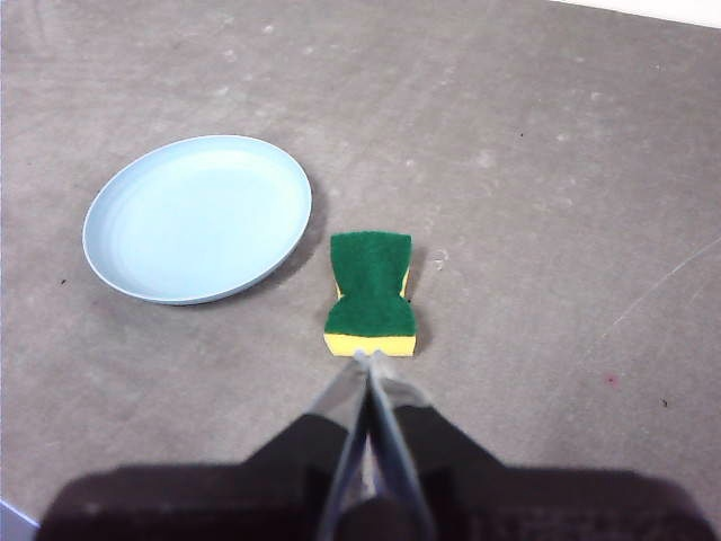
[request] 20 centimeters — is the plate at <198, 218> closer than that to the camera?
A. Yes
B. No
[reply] B
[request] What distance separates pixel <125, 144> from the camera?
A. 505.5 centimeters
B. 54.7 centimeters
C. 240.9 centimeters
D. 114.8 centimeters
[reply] B
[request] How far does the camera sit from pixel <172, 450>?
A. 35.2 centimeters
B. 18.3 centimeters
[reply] A
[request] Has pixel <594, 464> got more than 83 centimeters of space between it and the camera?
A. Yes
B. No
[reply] B
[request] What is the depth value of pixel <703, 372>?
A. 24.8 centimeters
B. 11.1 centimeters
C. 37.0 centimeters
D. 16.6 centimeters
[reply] C
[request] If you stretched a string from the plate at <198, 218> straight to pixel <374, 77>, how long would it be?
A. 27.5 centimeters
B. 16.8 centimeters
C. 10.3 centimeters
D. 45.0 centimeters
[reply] A
